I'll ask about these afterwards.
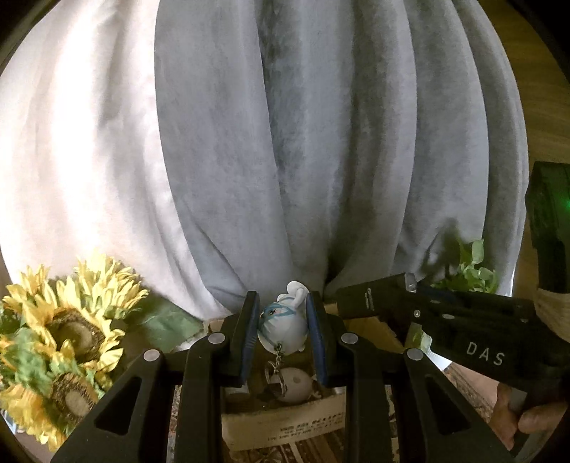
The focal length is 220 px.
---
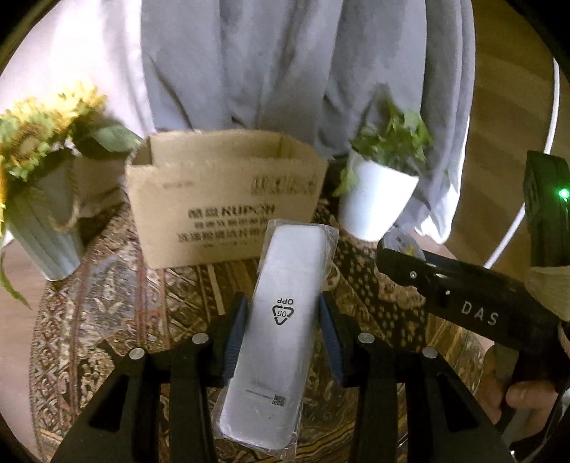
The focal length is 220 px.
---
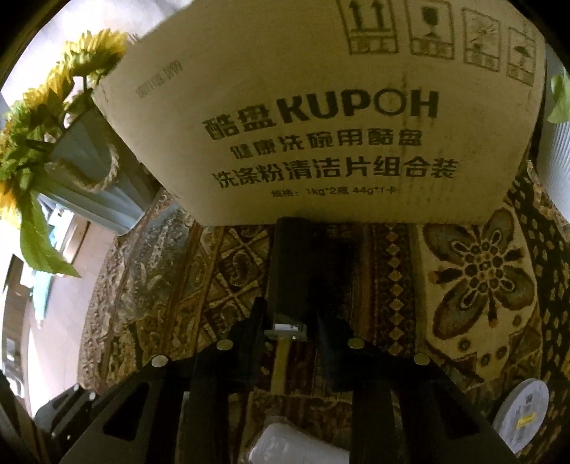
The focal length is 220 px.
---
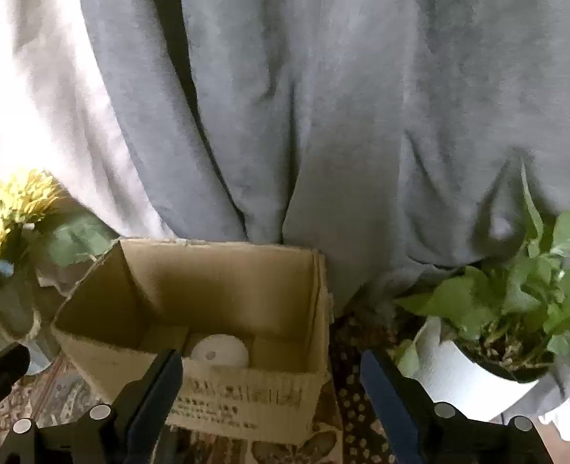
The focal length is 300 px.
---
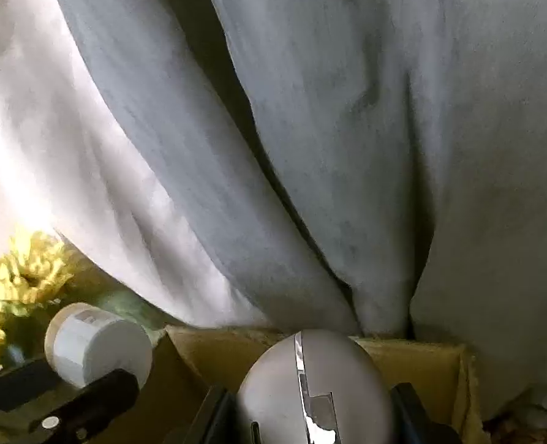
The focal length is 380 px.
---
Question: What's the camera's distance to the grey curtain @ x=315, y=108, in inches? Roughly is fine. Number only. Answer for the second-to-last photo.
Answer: 8

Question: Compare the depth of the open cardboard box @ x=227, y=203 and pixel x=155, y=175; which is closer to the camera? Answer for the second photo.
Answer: pixel x=155, y=175

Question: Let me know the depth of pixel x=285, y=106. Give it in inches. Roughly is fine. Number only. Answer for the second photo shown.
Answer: 12

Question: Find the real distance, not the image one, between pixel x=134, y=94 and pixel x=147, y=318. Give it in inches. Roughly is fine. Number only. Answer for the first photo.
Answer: 11

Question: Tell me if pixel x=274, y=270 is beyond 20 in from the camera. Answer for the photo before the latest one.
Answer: No

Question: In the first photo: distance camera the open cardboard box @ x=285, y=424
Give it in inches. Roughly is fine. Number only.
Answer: 7

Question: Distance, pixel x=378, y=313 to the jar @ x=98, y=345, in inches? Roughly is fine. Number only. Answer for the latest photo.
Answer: 7

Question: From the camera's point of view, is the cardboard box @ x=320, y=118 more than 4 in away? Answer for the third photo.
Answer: No

